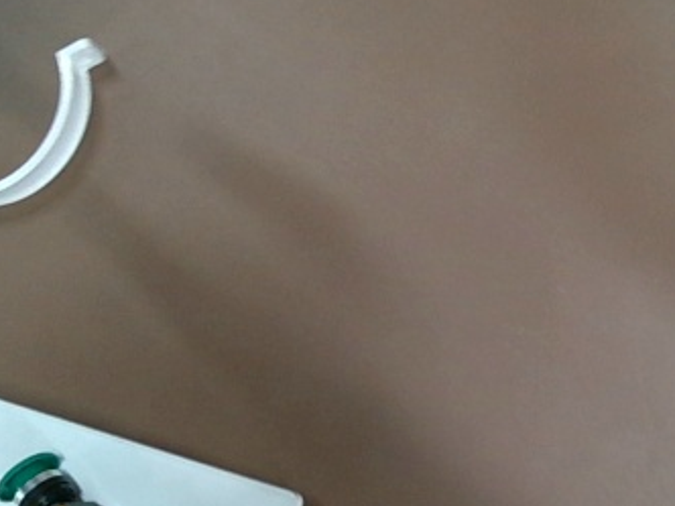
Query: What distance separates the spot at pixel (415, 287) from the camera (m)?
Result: 0.546 m.
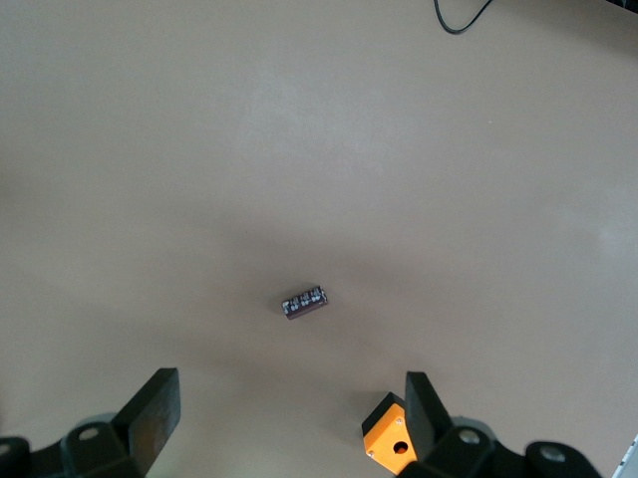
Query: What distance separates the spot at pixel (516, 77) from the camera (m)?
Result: 0.527 m.
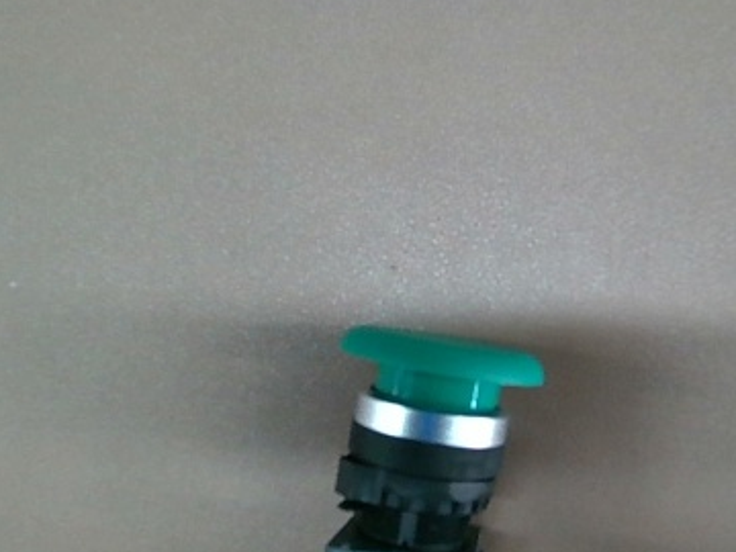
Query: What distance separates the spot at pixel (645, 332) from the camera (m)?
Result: 0.161 m.
